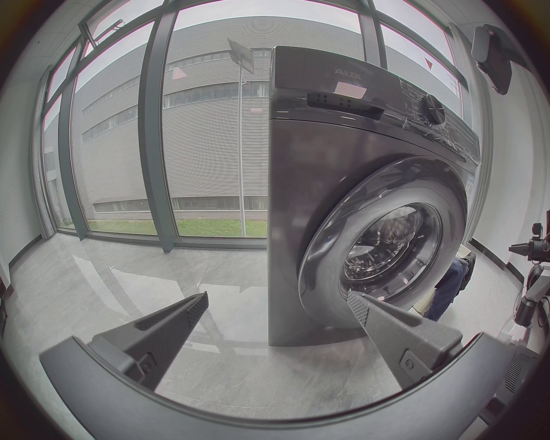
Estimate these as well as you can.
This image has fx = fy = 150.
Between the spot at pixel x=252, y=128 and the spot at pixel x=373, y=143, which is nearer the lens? spot at pixel x=373, y=143
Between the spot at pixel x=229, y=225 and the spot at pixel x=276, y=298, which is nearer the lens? spot at pixel x=276, y=298
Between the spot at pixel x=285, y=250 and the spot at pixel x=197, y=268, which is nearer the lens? spot at pixel x=285, y=250
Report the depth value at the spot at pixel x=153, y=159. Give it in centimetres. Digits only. 77.6
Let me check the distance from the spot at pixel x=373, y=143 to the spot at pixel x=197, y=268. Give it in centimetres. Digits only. 104.3
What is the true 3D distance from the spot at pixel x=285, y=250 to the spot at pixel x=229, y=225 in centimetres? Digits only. 90.3
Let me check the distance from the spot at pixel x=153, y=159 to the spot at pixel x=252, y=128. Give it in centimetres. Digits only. 68.2
